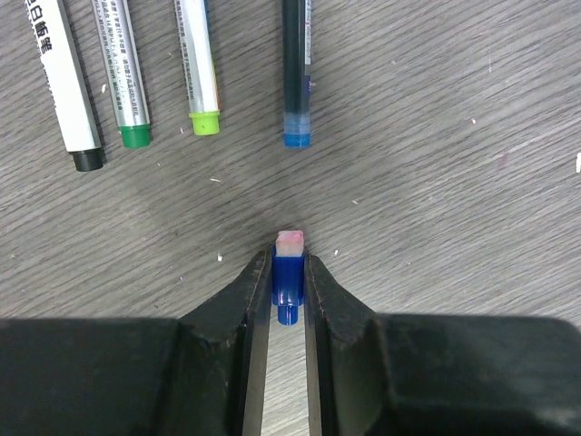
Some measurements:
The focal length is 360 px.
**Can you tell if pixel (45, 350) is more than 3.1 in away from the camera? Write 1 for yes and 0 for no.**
0

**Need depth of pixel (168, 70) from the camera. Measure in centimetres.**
around 12.4 cm

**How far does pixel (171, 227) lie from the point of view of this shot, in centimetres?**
around 14.3 cm

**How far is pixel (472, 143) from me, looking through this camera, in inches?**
around 5.6 in

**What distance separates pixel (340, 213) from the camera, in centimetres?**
around 14.8 cm

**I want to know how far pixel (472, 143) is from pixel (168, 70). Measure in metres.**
around 0.120 m

